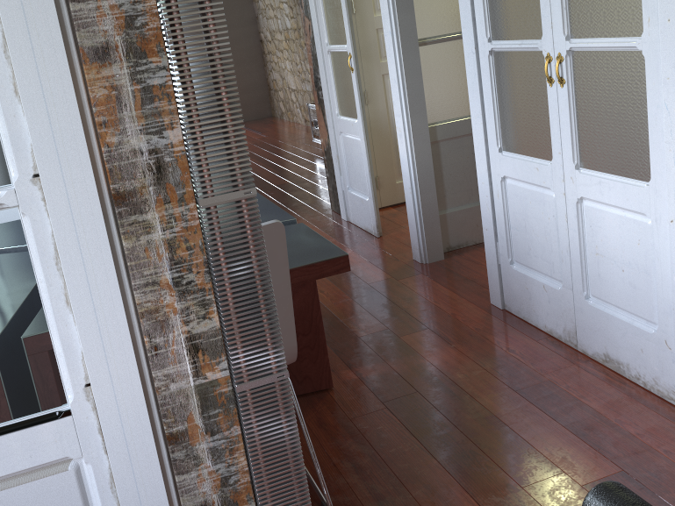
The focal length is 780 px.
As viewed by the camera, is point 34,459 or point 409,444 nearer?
point 34,459

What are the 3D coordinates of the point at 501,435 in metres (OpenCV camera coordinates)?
(0.53, 0.59, 2.57)

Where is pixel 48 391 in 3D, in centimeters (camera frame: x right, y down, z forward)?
(-57, 27, 153)

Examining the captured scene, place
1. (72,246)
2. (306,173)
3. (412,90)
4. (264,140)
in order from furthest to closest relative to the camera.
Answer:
(264,140), (306,173), (412,90), (72,246)

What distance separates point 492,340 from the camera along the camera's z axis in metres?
3.23

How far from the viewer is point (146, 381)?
1580mm

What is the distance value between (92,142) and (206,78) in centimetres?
25

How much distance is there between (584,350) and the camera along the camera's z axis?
2995mm

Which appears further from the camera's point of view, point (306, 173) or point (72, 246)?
point (306, 173)

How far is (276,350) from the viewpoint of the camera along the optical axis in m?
1.61

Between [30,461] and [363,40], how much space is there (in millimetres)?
4083

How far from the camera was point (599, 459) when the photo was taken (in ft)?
7.78

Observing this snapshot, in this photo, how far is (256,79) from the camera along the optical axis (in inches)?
441

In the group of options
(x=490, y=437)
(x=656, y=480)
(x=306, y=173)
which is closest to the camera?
(x=656, y=480)

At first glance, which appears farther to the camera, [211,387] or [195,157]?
[211,387]

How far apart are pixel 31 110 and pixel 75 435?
0.64 meters

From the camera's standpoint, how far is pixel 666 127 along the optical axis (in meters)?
2.27

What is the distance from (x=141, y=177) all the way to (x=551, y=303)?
2099 millimetres

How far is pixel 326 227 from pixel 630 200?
2872 mm

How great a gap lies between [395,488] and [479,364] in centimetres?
82

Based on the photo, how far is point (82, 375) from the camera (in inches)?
60.3

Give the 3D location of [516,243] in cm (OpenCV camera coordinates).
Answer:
(75, -4, 329)

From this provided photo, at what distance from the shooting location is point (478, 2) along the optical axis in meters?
3.06
